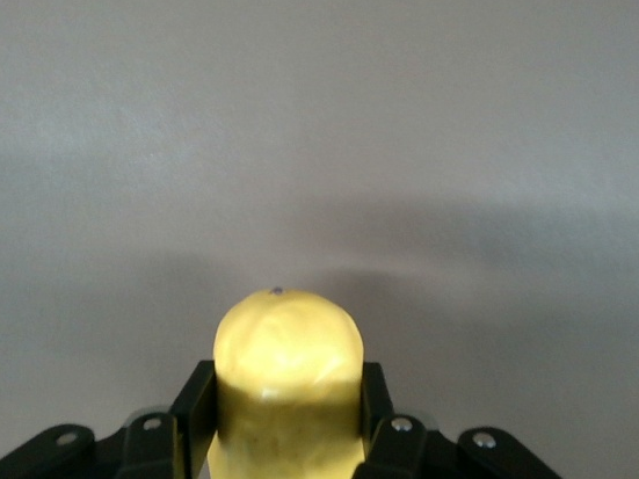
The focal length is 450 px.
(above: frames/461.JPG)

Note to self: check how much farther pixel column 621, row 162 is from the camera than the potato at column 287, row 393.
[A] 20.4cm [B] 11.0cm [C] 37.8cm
[B]
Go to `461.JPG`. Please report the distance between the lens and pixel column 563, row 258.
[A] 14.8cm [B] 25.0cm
[B]
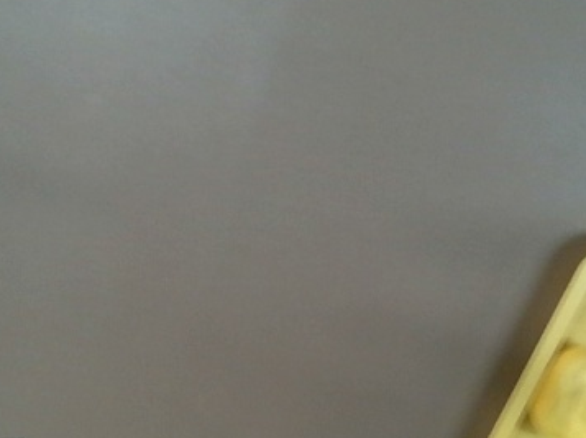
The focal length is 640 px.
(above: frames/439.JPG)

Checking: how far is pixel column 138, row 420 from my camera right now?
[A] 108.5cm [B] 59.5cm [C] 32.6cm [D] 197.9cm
[B]
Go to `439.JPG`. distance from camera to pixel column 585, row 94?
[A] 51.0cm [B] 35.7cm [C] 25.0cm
[A]
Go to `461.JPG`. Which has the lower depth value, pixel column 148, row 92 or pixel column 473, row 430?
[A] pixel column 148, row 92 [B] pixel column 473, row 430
[B]
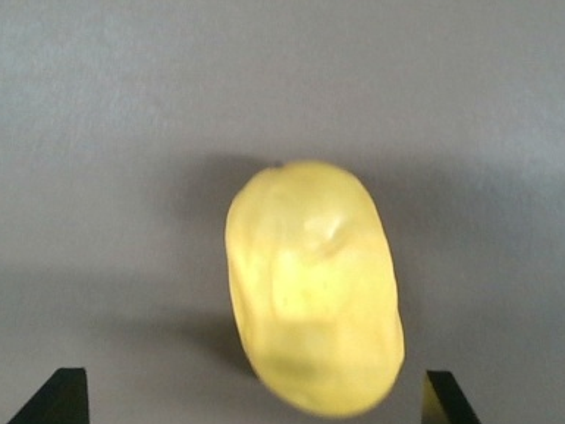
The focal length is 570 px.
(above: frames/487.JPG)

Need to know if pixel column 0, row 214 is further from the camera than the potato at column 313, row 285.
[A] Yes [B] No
[A]
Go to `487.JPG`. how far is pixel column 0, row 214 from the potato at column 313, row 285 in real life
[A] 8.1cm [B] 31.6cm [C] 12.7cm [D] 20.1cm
[C]
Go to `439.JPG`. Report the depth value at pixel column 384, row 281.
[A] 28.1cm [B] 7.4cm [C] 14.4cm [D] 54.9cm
[D]
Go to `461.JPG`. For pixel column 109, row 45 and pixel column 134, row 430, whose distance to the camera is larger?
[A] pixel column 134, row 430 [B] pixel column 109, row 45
[B]
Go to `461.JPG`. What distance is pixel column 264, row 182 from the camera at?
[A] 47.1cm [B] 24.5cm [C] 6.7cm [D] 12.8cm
[B]
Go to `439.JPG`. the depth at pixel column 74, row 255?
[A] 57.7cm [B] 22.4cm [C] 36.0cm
[A]
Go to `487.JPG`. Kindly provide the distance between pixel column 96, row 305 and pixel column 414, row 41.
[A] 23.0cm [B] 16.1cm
[B]
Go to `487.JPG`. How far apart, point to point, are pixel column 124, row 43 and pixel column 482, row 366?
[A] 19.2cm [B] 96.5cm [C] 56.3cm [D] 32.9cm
[A]
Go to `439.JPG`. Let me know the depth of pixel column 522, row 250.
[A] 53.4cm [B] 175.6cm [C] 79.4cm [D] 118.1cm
[A]
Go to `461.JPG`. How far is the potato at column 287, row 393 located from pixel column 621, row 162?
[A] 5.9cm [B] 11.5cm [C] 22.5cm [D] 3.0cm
[C]
